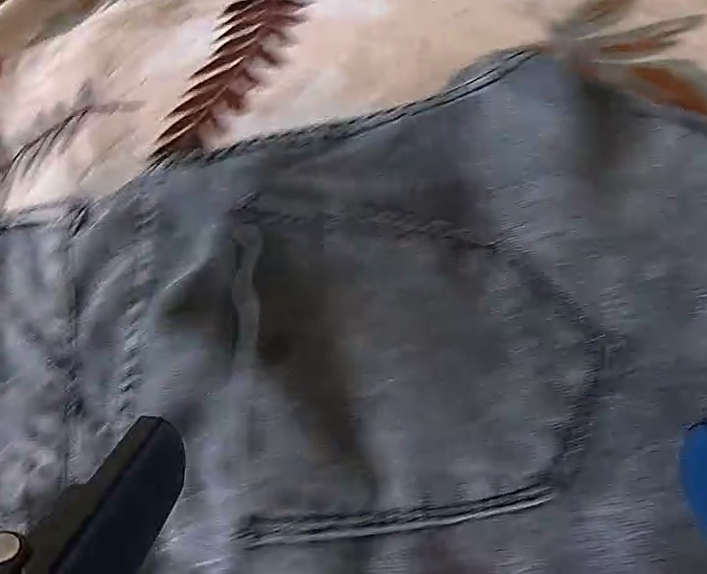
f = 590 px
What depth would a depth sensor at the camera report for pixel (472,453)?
Approximately 7.1 inches.
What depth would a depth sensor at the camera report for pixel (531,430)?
Approximately 7.2 inches.
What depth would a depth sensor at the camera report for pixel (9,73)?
Approximately 15.0 inches.
